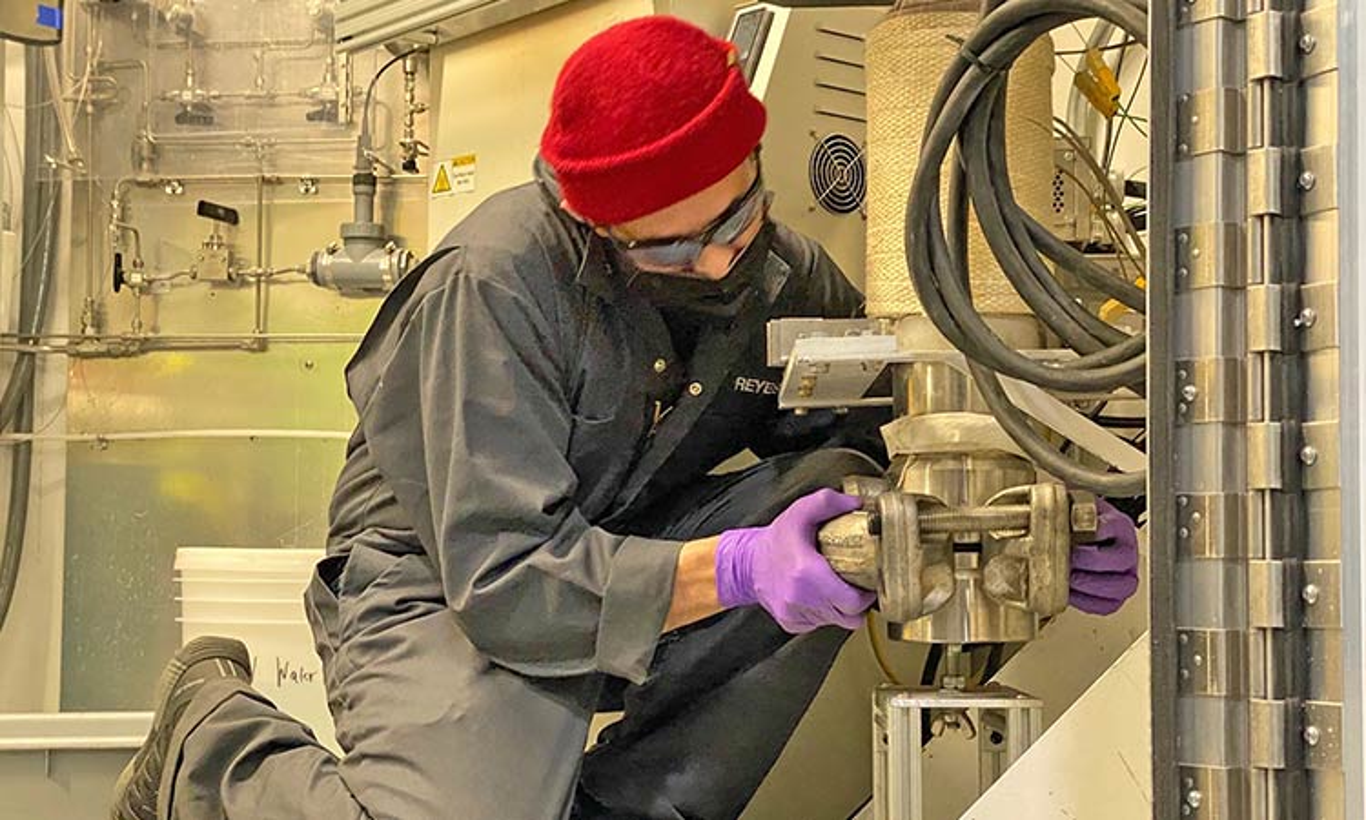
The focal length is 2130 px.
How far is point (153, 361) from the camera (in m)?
3.991
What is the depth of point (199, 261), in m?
4.002
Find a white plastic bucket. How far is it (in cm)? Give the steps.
Location: (259, 622)
Opposite edges: (201, 547), (336, 749)
Apparent span = sqrt((336 - 201)^2 + (749 - 547)^2) = 243 px
Real span: about 35.0 cm
Depth = focal length * real span / apparent span = 2130 * 35.0 / 243 = 306.8 cm
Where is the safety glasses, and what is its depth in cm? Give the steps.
Location: (702, 239)
Opposite edges: (634, 265), (771, 197)
Apparent span = sqrt((771 - 634)^2 + (265 - 197)^2) = 153 px
Real span: about 15.2 cm
Depth = focal length * real span / apparent span = 2130 * 15.2 / 153 = 211.6 cm
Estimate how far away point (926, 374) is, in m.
1.954
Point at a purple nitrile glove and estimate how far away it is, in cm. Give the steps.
Location: (791, 569)
Opposite edges: (720, 543), (875, 598)
Apparent span = sqrt((875 - 720)^2 + (598 - 543)^2) = 164 px
Real span: about 15.1 cm
Depth = focal length * real span / apparent span = 2130 * 15.1 / 164 = 196.1 cm
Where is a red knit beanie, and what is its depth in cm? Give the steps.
Location: (647, 119)
Opposite edges: (558, 177), (734, 62)
Apparent span = sqrt((734 - 558)^2 + (177 - 62)^2) = 210 px
Real span: about 20.4 cm
Depth = focal length * real span / apparent span = 2130 * 20.4 / 210 = 206.9 cm
